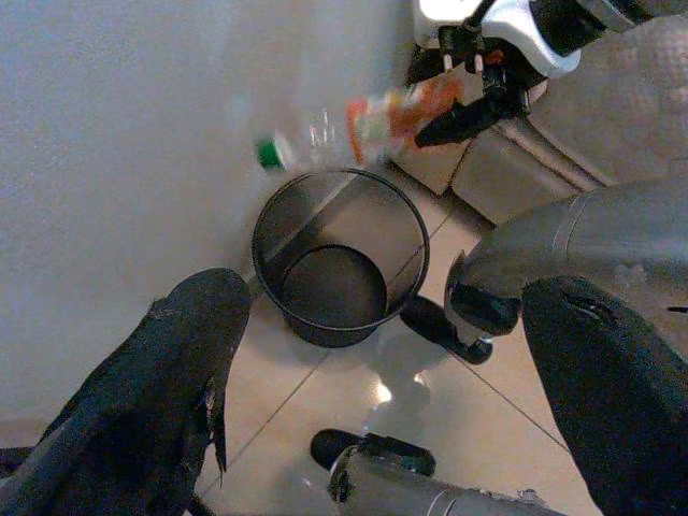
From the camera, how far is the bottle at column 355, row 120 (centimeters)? 37.0 centimeters.
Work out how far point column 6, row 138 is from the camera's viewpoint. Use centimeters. 29.1 centimeters.
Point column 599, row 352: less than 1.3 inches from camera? No.
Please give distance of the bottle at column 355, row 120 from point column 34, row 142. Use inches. 9.4 inches.
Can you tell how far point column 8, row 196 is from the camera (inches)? 12.5 inches.
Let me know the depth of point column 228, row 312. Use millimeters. 88 millimeters.
